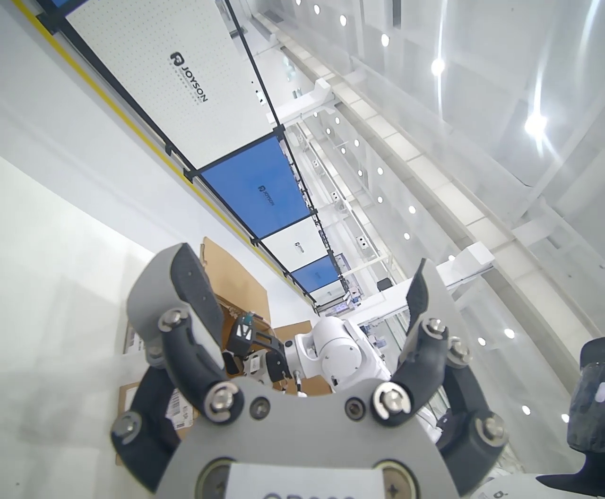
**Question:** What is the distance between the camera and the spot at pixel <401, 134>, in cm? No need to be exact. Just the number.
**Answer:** 602

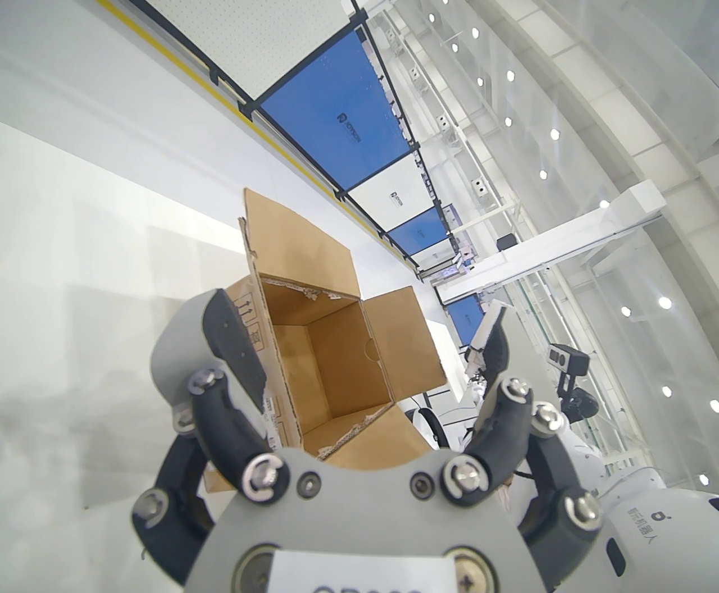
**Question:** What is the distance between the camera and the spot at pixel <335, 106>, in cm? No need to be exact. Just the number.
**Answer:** 231

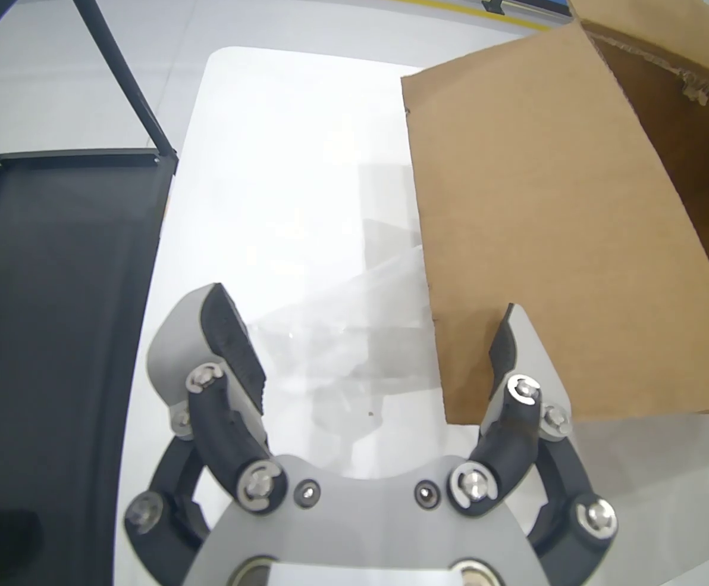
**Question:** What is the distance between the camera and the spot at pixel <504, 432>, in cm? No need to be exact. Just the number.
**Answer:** 7

